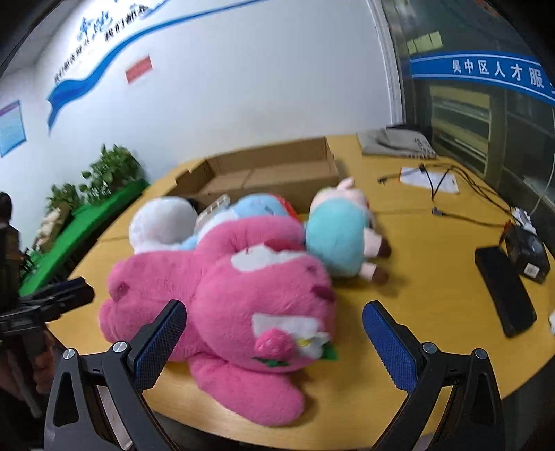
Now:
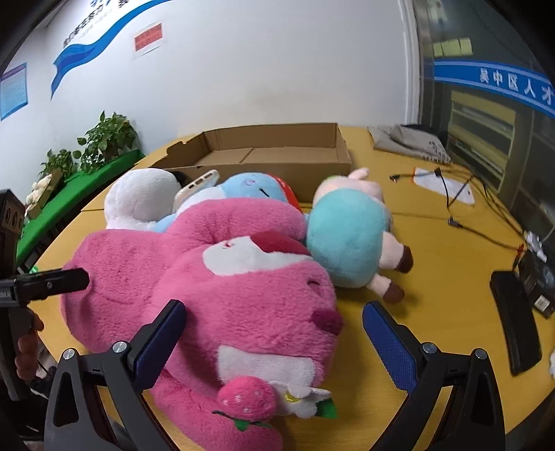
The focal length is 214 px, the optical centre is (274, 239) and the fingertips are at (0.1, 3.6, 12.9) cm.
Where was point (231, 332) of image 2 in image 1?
[259, 304]
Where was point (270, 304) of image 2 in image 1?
[282, 284]
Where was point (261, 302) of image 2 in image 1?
[276, 283]
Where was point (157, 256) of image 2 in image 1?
[194, 266]
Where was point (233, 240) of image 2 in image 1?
[251, 248]
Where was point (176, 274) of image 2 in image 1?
[212, 276]
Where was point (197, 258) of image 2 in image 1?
[227, 263]
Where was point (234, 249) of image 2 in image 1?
[253, 254]
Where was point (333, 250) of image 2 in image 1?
[326, 247]
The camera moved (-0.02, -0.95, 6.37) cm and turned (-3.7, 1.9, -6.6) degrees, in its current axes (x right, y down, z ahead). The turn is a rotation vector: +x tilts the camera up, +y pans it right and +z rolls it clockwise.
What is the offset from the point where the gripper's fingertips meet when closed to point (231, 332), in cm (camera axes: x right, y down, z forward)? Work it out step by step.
Match in image 1: (259, 304)
Lens distortion: too large to triangulate
Depth ≈ 10.1 cm
Right of the camera ≈ -2.2 cm
Down from the camera ≈ 4.8 cm
Offset = (right, down, depth) - fingertips = (-2.2, 4.8, 10.1) - (0.1, 3.6, 12.9) = (-2.3, 1.2, -2.8) cm
Between the fingers? maybe
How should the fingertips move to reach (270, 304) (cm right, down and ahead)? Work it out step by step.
Match in image 1: (282, 284)
Lens distortion: small
Without the rotation = (282, 284) rotated by (3.7, -1.9, 6.6) degrees = (270, 270)
Disparity in y = 270 - 304 = -34 px
Pixels from centre = 270 - 239 = 31 px
Depth = (focal length × move down - pixels from centre × move ahead) / disparity = (214 × (-0.95) - 31 × 6.37) / (-34) = (-203.3 - 197.47) / (-34) = -400.77 / (-34) = 11.8 cm
Right of the camera = (x - centre x) × depth / focal length = (270 - 274) × 11.8 / 214 = -0.2 cm
Down from the camera = (y - centre y) × depth / focal length = (304 - 239) × 11.8 / 214 = 3.6 cm
Offset = (right, down, depth) - fingertips = (-0.2, 3.6, 11.8) - (0.1, 3.6, 12.9) = (-0.3, 0.0, -1.1) cm
Between the fingers? yes
